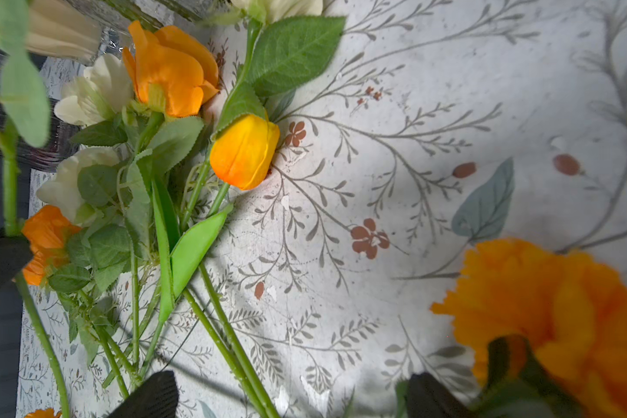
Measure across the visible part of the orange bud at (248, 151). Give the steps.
Actual size ~ 3.2 cm
Edges: (218, 138), (270, 162)
Size in the image = sqrt((270 - 218)**2 + (162 - 138)**2) = 57 px
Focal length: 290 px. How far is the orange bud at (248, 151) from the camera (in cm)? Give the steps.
Depth = focal length * actual size / size in the image = 290 * 3.2 / 57 = 16.3 cm
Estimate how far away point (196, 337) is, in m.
0.23
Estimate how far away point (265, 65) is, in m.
0.17
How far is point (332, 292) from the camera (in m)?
0.16
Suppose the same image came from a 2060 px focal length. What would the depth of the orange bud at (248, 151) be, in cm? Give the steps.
Depth = focal length * actual size / size in the image = 2060 * 3.2 / 57 = 115.6 cm
